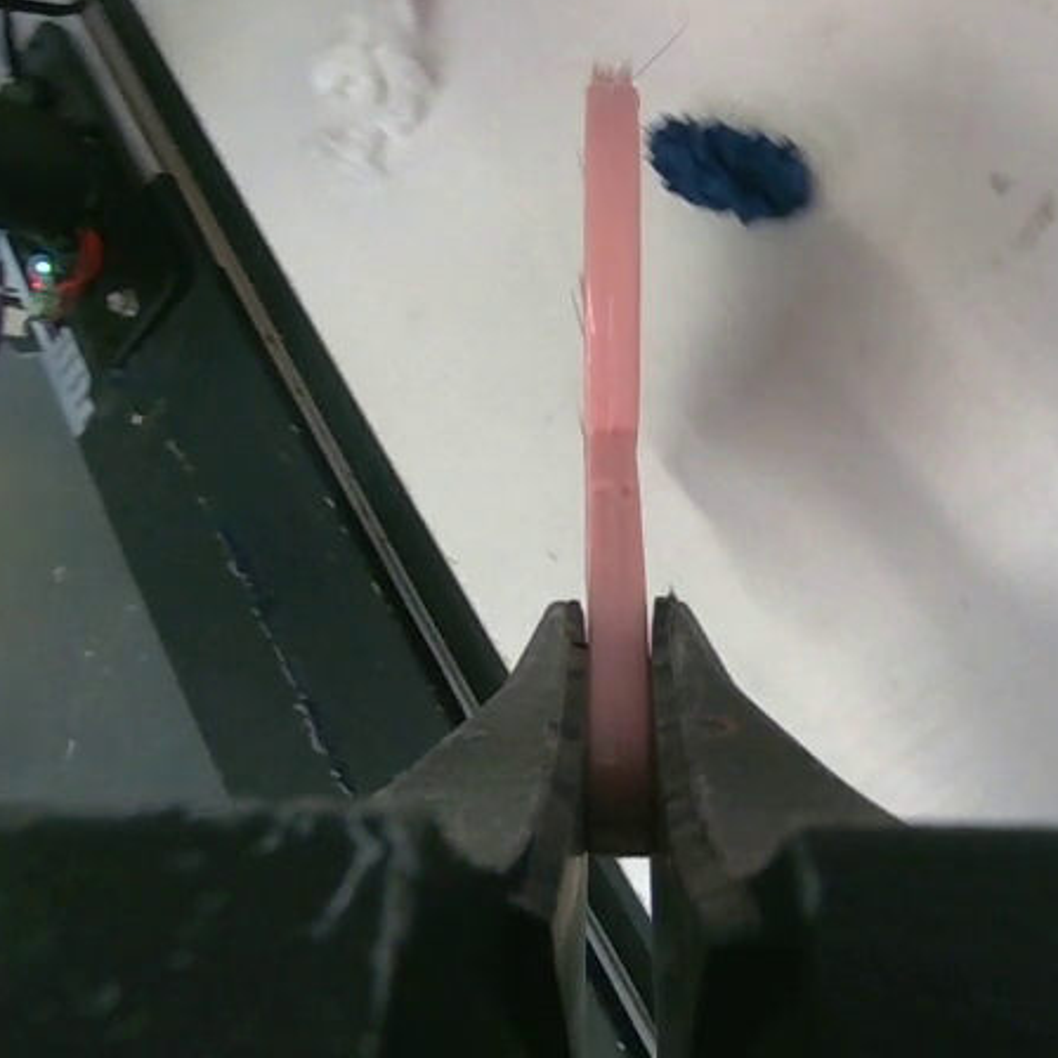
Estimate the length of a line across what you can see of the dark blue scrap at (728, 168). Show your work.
True span ≈ 2.6 cm
Edge pixels: (715, 211), (741, 128)
Apparent span = √((741 - 715)² + (211 - 128)²) = 87 px
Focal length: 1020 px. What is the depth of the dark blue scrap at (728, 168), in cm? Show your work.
Distance from the camera = focal length · true span / apparent span = 1020 · 2.6 / 87 = 30.5 cm
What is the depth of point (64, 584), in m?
0.523
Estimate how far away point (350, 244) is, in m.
0.425
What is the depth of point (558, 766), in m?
0.087
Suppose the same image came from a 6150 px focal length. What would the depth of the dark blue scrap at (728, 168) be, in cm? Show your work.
Distance from the camera = focal length · true span / apparent span = 6150 · 2.6 / 87 = 183.8 cm
